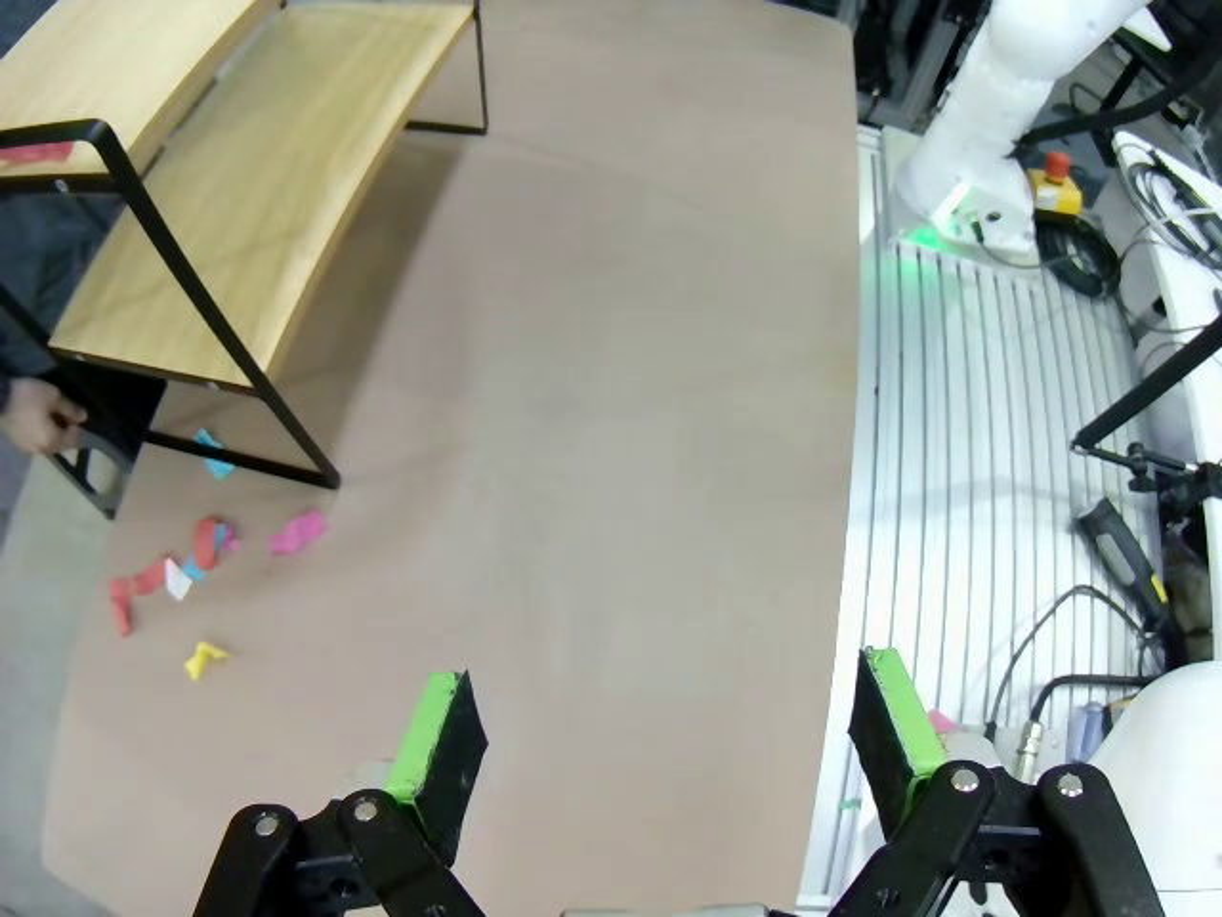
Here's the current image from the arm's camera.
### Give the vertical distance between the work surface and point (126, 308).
16.2cm

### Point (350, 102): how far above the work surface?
16.3cm

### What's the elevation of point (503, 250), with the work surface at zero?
0.0cm

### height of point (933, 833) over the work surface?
40.2cm

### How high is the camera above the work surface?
49.0cm

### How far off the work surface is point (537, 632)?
0.0cm

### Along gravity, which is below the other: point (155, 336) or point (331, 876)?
point (155, 336)

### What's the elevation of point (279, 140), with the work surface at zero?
16.3cm

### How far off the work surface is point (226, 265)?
16.2cm

